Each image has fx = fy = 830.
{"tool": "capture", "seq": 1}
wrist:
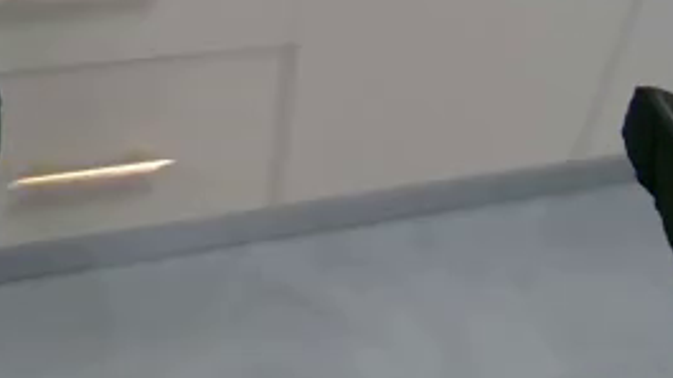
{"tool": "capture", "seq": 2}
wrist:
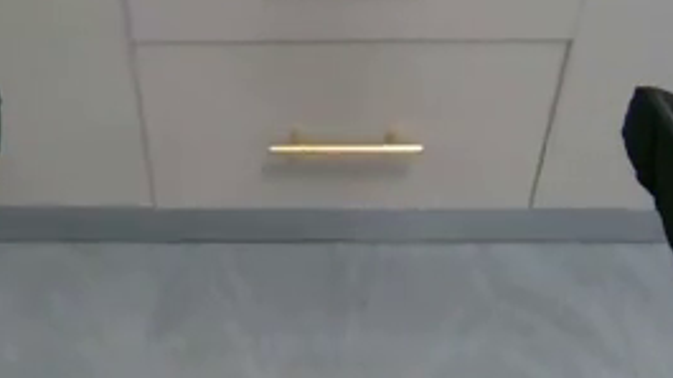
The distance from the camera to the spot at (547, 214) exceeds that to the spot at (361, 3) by 263 mm.
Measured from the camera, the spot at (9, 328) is 881 mm away.
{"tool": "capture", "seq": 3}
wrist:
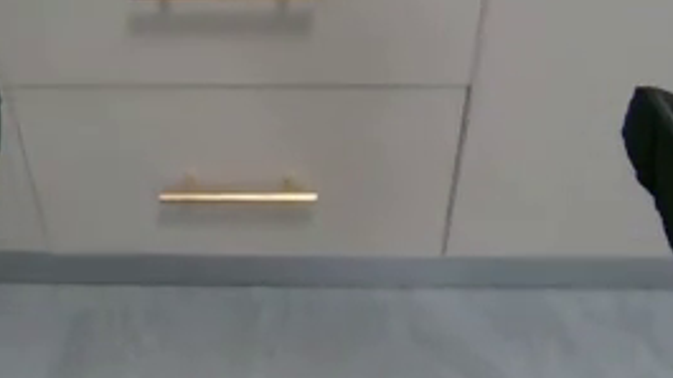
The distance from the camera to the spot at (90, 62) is 698 mm.
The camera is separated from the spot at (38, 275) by 927 mm.
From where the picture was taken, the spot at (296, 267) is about 944 mm away.
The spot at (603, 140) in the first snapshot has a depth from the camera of 1179 mm.
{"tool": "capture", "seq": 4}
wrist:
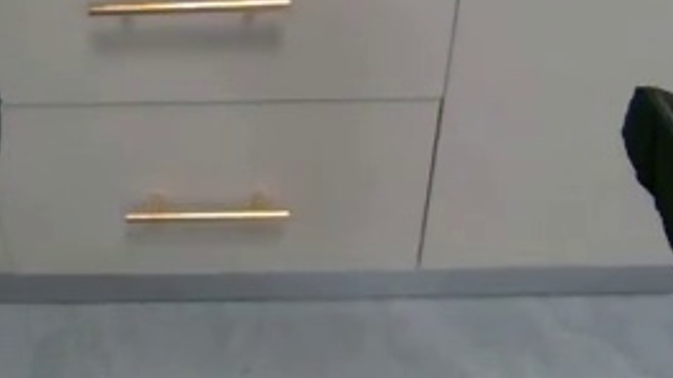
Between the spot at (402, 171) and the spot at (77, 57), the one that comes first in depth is the spot at (77, 57).
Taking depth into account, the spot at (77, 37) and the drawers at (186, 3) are 99 mm apart.
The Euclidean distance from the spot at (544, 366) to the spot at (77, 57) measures 557 mm.
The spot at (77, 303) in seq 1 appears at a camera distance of 918 mm.
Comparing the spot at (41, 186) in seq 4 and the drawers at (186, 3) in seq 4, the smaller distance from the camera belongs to the drawers at (186, 3) in seq 4.
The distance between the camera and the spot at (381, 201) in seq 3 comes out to 844 mm.
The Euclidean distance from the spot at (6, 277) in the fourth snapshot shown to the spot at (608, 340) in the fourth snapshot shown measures 654 mm.
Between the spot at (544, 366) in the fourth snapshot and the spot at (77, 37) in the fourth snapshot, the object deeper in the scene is the spot at (544, 366) in the fourth snapshot.
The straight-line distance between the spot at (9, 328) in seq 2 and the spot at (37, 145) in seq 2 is 201 mm.
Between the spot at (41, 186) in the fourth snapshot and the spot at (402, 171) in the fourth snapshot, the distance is 337 mm.
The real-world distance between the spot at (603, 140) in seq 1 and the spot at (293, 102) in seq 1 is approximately 492 mm.
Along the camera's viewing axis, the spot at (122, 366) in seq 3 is 851 mm out.
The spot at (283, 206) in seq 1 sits 1021 mm from the camera.
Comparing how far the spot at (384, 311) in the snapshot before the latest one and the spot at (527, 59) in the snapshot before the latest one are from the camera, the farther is the spot at (384, 311) in the snapshot before the latest one.
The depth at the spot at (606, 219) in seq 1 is 1163 mm.
